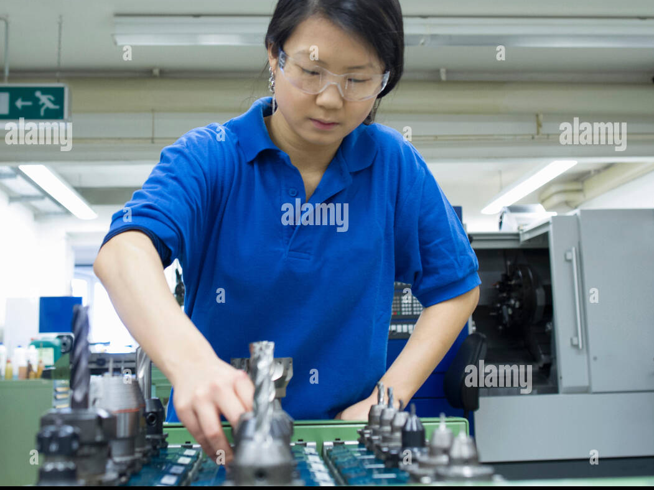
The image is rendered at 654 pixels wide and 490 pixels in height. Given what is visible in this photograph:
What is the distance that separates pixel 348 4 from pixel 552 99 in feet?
18.3

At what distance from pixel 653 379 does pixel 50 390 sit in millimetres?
4582

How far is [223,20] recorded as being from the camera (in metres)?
4.67

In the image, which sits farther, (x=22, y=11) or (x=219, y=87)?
(x=219, y=87)

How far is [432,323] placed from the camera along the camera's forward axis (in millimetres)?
1309

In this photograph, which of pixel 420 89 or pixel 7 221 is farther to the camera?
pixel 7 221

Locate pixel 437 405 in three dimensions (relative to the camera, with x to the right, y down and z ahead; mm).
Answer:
(618, 895, 3640)

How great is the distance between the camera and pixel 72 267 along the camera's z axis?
10.3 metres

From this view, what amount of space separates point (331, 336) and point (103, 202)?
877 cm

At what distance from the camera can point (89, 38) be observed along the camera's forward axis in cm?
527

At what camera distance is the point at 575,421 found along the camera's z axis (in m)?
3.52

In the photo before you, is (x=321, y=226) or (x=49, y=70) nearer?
(x=321, y=226)

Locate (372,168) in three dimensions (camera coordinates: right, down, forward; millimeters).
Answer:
(89, -151, 1277)

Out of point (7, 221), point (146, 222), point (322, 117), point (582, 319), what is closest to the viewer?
point (146, 222)

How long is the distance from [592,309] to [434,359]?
8.45 feet

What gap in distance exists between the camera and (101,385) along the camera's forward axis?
696 millimetres

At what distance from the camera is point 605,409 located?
353 cm

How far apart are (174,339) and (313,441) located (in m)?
0.30

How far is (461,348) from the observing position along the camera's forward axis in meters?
3.44

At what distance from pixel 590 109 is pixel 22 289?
7385mm

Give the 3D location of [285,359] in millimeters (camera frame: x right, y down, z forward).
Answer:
(-65, 182, 1026)

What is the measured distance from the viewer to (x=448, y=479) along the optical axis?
52 cm

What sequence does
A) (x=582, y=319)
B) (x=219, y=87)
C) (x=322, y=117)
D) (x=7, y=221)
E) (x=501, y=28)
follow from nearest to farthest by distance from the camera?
(x=322, y=117)
(x=582, y=319)
(x=501, y=28)
(x=219, y=87)
(x=7, y=221)
